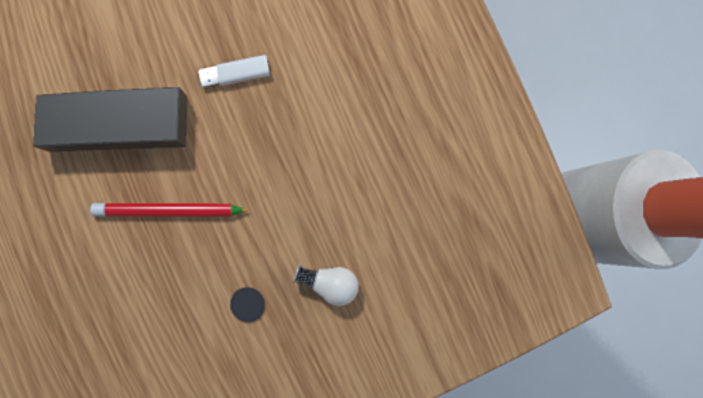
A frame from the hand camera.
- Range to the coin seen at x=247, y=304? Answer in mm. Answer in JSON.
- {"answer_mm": 388}
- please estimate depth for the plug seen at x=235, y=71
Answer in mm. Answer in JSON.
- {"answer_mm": 389}
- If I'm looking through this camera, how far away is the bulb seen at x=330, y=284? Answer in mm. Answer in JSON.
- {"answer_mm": 372}
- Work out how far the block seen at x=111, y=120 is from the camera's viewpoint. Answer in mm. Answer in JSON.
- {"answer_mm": 362}
